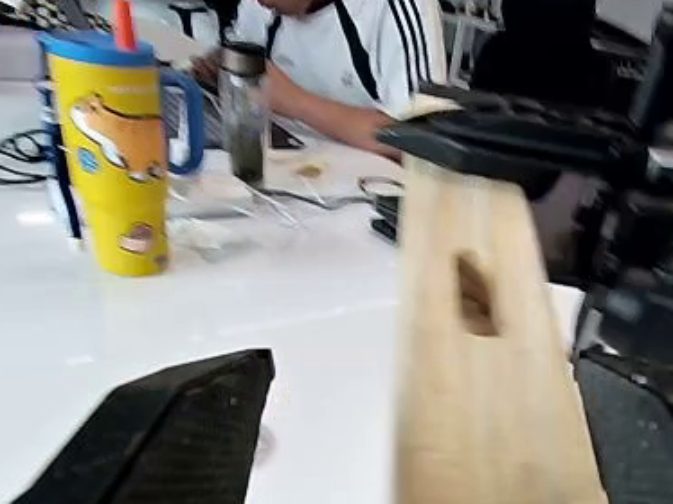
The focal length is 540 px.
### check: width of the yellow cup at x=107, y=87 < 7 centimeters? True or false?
false

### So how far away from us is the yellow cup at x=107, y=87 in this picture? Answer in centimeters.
46.6 centimeters

